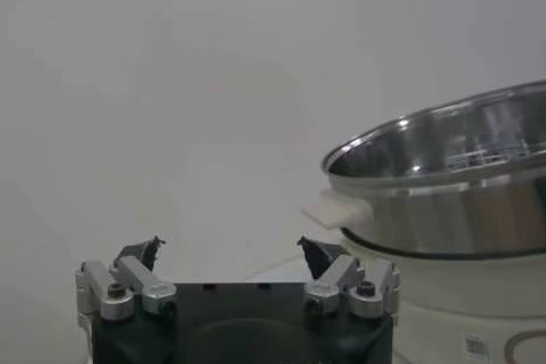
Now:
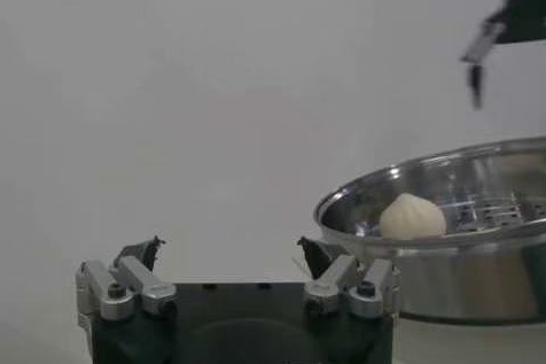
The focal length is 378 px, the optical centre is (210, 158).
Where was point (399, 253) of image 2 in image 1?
[410, 192]
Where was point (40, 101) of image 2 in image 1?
[37, 67]
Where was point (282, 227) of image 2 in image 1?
[287, 190]
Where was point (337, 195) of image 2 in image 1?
[345, 148]
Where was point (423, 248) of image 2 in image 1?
[434, 185]
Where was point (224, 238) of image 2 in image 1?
[228, 202]
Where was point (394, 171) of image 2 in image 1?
[402, 123]
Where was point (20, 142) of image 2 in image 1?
[18, 110]
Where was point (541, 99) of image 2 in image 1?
out of view
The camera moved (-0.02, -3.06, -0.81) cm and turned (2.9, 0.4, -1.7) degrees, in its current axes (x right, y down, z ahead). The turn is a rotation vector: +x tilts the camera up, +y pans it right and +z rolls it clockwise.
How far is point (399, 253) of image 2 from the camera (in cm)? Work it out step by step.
In image 1: (410, 192)
Lens distortion: small
Without the rotation = (410, 192) rotated by (-2.9, -0.4, 1.7) degrees = (406, 217)
Parallax in y = 217 - 253 = -36 px
Pixels from centre = 217 - 158 = 59 px
Depth = (focal length * move down - pixels from centre * move ahead) / parallax = (378 * (-3.06) - 59 * (-0.81)) / (-36) = (-1156.68 - (-47.79)) / (-36) = -1108.89 / (-36) = 30.8 cm
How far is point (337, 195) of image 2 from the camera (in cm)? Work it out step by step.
In image 1: (345, 148)
Lens distortion: small
Without the rotation = (345, 148) rotated by (-2.9, -0.4, 1.7) degrees = (342, 171)
Parallax in y = 171 - 195 = -24 px
Pixels from centre = 171 - 158 = 13 px
Depth = (focal length * move down - pixels from centre * move ahead) / parallax = (378 * (-3.06) - 13 * (-0.81)) / (-24) = (-1156.68 - (-10.53)) / (-24) = -1146.15 / (-24) = 47.8 cm
